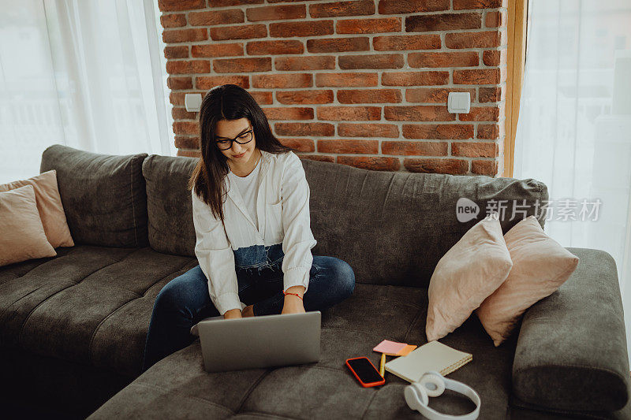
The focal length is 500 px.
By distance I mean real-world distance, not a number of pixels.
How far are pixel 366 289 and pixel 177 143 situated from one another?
1408 mm

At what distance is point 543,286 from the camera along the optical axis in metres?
1.41

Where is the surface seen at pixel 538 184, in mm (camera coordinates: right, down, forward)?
(789, -89, 1778)

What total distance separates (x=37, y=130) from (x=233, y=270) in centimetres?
229

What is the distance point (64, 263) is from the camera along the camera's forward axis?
228cm

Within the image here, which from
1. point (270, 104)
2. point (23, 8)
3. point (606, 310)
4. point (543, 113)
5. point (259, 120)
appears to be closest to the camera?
point (606, 310)

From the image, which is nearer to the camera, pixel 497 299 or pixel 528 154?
pixel 497 299

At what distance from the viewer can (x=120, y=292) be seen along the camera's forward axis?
1989mm

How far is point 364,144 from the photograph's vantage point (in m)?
2.29

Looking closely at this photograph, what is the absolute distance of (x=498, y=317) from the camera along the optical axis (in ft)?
4.81

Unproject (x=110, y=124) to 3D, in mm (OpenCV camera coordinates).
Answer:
(-1204, -506, 2951)

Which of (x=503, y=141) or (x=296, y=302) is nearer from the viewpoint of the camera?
(x=296, y=302)

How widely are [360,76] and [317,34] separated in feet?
0.92

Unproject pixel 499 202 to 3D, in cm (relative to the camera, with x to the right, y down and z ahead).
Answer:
(66, -3, 179)

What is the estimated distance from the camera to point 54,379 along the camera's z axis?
1.91 meters

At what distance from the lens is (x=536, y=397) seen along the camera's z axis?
1.19 metres

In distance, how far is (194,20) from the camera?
2486 mm

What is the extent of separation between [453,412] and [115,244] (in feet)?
6.11

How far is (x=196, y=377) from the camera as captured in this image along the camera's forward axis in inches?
54.1

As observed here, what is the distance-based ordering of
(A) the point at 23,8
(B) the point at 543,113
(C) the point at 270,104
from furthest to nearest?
(A) the point at 23,8 > (C) the point at 270,104 > (B) the point at 543,113

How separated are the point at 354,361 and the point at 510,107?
4.44ft

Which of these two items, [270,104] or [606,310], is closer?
[606,310]

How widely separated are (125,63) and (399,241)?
191 cm
